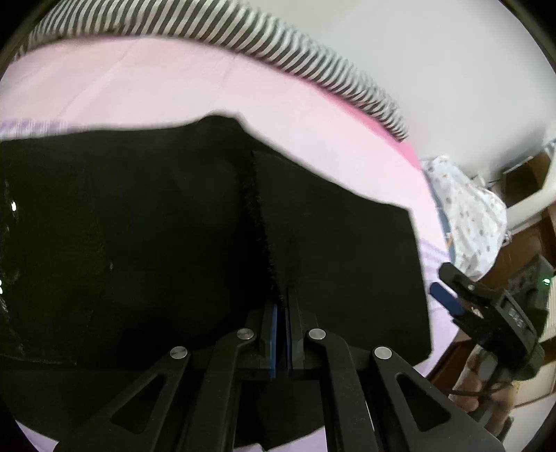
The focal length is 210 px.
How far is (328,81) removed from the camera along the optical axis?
13.18 inches

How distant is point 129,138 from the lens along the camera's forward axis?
113 millimetres

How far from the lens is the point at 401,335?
0.184 m

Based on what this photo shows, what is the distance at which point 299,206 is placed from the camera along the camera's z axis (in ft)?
0.556

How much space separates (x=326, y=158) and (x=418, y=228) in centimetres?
25.0

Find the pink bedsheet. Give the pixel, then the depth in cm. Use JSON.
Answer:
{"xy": [156, 90], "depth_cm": 15.7}

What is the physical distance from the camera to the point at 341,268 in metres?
0.174

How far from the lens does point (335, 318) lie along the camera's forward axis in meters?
0.156

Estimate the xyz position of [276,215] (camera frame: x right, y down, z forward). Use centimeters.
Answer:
(-0.2, -1.4, 15.0)

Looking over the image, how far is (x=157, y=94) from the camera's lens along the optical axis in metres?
0.156

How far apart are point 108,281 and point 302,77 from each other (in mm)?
420

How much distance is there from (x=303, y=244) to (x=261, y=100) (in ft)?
0.646

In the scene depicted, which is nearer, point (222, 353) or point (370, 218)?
point (222, 353)

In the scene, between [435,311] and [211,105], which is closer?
[211,105]

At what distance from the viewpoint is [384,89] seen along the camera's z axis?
0.468 m

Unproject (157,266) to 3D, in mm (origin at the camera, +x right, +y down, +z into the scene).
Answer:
(-68, 18, 106)

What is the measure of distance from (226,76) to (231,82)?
0.015 m

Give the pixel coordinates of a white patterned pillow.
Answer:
(466, 216)

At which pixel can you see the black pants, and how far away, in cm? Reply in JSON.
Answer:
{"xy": [139, 243], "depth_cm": 10.1}
